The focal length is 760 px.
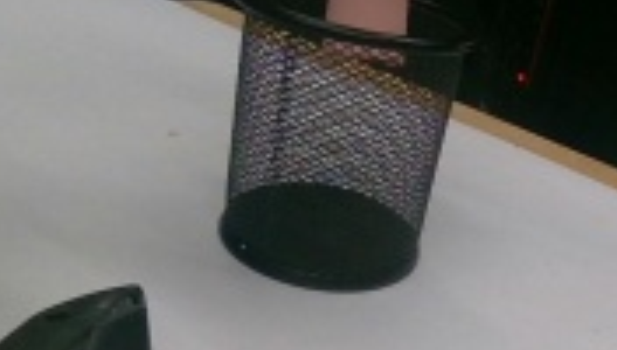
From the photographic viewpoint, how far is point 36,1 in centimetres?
58.9

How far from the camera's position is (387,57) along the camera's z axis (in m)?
0.254

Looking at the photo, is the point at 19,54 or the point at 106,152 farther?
the point at 19,54

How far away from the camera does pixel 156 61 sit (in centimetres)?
51.4

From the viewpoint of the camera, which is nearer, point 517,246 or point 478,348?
point 478,348

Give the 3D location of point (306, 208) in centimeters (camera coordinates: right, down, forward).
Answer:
(0.0, 1.2, 27.9)

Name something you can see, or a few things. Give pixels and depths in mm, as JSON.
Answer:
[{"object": "cup", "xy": [334, 138], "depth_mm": 267}]

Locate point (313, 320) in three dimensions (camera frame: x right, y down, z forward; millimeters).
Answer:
(2, 52, 270)

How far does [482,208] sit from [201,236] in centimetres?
14.9

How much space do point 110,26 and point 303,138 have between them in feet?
1.120

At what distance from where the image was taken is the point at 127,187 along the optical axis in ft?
1.134

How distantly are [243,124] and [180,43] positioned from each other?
294 millimetres

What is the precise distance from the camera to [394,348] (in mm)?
260

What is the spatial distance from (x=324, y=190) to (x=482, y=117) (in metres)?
0.333

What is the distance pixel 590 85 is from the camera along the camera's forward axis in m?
1.744

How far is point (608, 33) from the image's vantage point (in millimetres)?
1700

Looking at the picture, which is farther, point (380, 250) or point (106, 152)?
point (106, 152)

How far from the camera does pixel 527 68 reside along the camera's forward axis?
1876 mm
